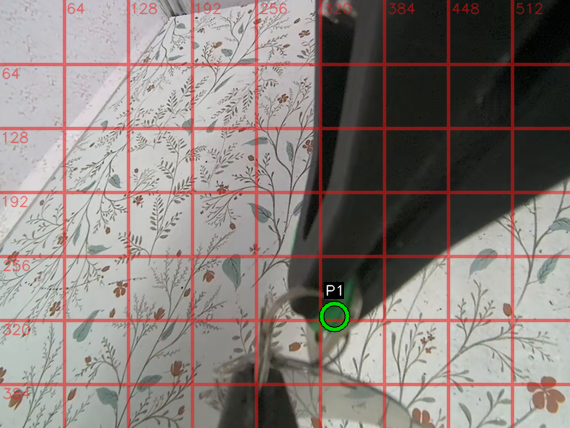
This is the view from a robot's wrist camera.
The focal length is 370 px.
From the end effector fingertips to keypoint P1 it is 33 millimeters.
